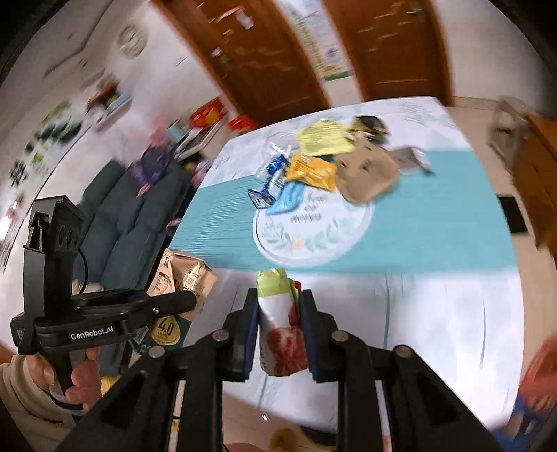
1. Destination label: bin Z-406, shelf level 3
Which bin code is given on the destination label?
Bin Z-406
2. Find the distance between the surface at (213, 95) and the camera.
The camera is 67.5 inches from the surface at (213, 95).
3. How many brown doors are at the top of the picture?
There are two brown doors.
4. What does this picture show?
It shows a black gripper holding a package over a table scattered with colourful packets in a room.
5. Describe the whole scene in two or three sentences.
A table with a teal and white patterned cover has a cluster of colourful wrappers and crumpled packets near its far end. A black gripper in the foreground holds a package, and another black gripper is at the left with a person's hand on it. Dark seating and brown doors are in the room behind.
